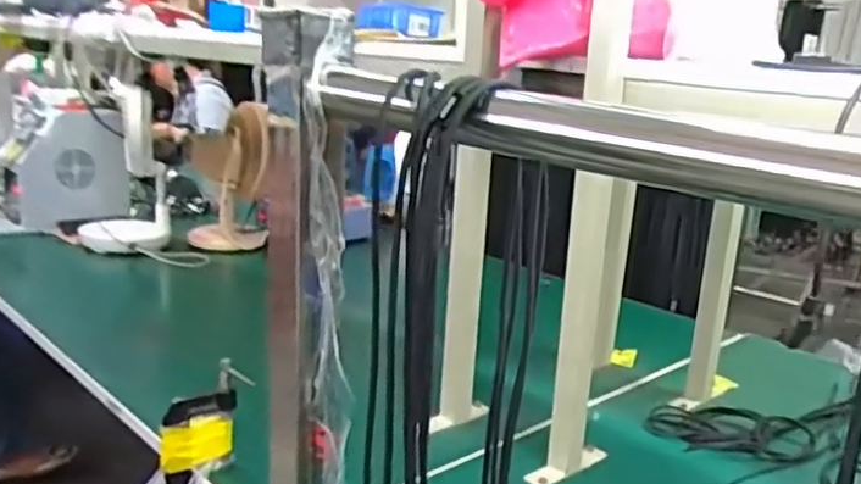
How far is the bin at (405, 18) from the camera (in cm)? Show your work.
Opposite edges: (357, 12), (442, 26)
Actual span: about 15.0 cm
Apparent span = sqrt((442 - 357)^2 + (26 - 12)^2) = 86 px
Focal length: about 780 px
Depth = focal length * actual span / apparent span = 780 * 15.0 / 86 = 136.0 cm
